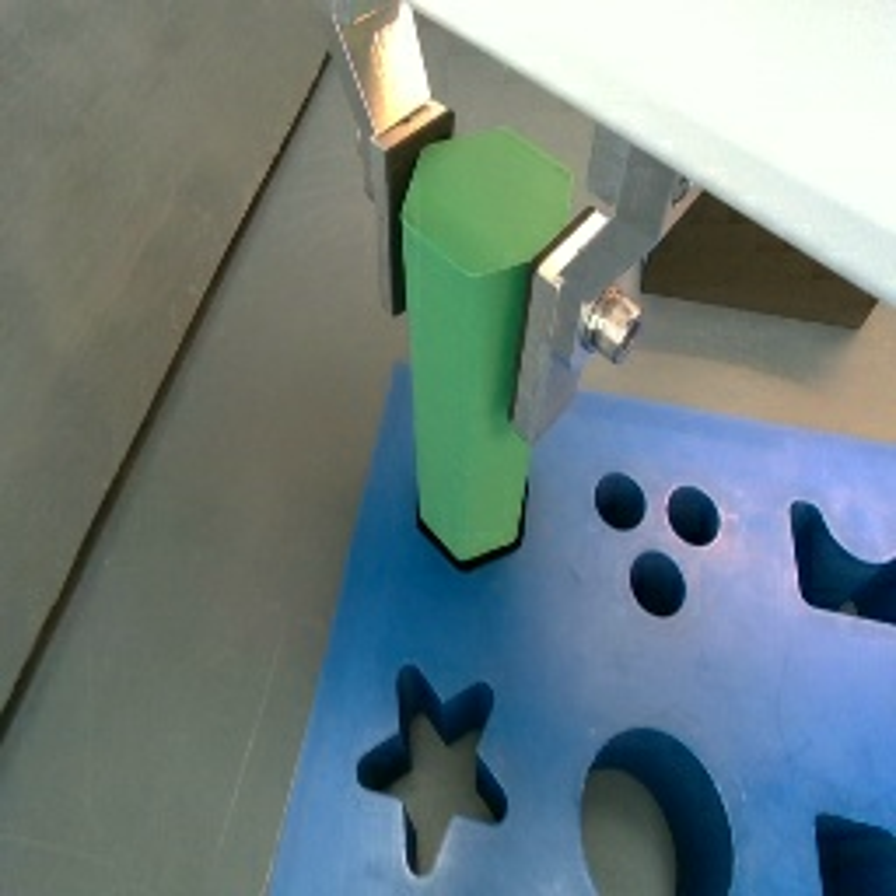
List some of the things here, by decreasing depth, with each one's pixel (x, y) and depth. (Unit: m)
brown wooden block: [715, 253], 0.292 m
blue shape sorting board: [694, 607], 0.184 m

